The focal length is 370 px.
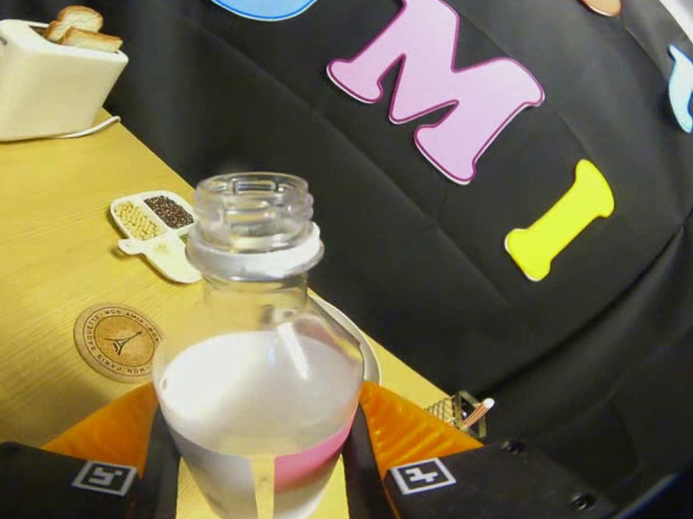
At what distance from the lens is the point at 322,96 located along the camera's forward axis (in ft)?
1.98

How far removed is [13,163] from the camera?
1.001ft

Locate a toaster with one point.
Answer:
(42, 84)

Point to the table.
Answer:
(8, 254)

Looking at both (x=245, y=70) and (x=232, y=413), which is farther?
(x=245, y=70)

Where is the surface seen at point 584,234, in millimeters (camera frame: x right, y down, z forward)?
(548, -45, 714)

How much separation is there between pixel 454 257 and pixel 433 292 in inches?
3.83

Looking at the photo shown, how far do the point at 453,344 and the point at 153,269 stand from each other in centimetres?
69.4

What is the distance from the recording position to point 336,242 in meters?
0.73

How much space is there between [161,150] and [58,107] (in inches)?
11.93

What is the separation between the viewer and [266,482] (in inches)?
3.76

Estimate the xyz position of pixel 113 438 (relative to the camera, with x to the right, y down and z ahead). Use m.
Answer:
(-0.063, 0.064, 0.082)

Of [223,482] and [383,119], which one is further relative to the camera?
[383,119]

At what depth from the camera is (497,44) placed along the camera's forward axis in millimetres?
553

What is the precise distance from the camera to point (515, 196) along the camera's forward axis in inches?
26.82

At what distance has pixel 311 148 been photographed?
2.121ft

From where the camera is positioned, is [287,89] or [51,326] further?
[287,89]

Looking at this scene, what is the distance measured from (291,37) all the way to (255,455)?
70.1 centimetres

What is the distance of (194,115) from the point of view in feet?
2.02

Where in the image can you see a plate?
[367, 351]
